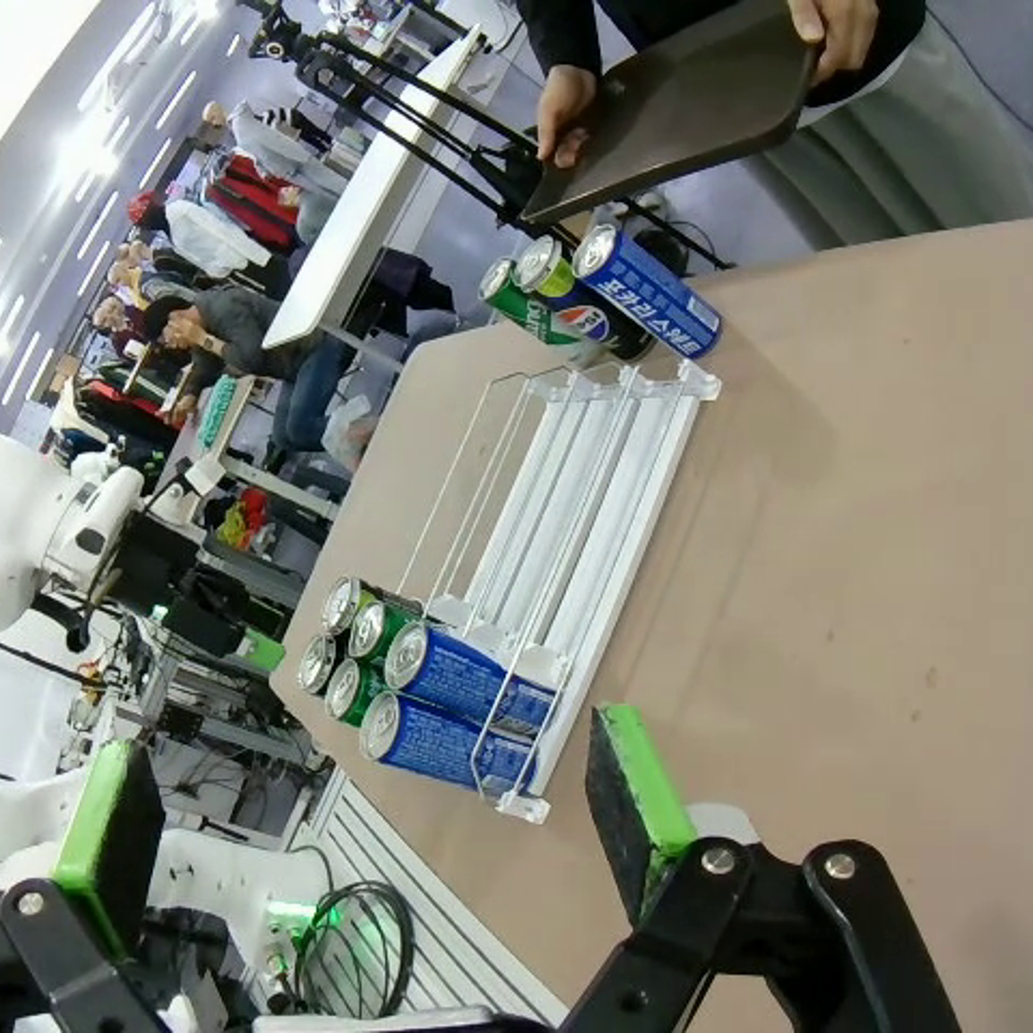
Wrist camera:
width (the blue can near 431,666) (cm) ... 4.7
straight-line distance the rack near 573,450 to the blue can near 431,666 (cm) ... 28.5
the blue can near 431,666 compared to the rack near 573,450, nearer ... blue can
